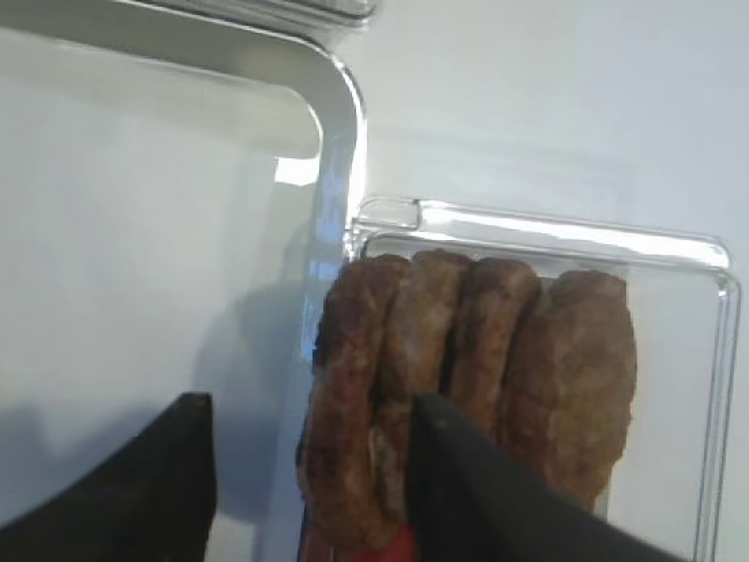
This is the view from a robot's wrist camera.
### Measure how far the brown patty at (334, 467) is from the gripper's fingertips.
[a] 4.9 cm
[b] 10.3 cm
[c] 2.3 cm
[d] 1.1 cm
a

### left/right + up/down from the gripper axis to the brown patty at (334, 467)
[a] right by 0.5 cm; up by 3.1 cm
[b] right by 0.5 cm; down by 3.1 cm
b

